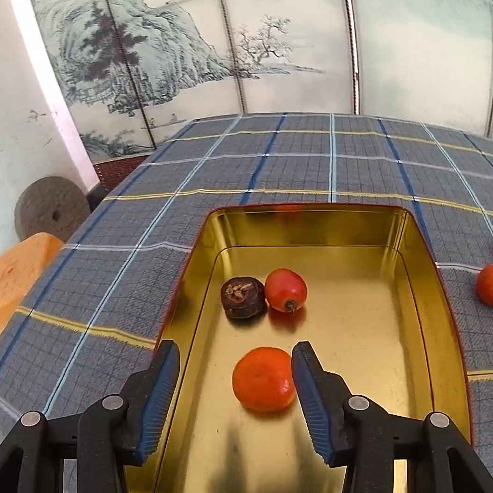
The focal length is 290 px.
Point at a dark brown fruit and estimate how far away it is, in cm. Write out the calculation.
Pixel: (243, 297)
Opposite edges: (239, 277), (247, 321)
Size in pixels = √((247 − 239)² + (321 − 277)²) = 45 px
Actual size ≈ 3.5 cm
Distance from the camera = focal length × actual size / size in pixels = 290 × 3.5 / 45 = 22.6 cm
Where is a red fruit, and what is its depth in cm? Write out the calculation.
Pixel: (285, 289)
Opposite edges: (285, 268), (285, 313)
Size in pixels = 313 − 268 = 45 px
Actual size ≈ 3.3 cm
Distance from the camera = focal length × actual size / size in pixels = 290 × 3.3 / 45 = 21.3 cm
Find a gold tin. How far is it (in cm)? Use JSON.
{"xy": [438, 330], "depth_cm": 15.1}
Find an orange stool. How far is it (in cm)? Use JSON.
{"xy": [9, 279], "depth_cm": 61.6}
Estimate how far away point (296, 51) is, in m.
0.732
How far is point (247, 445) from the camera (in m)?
0.155
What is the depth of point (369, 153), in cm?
38.0
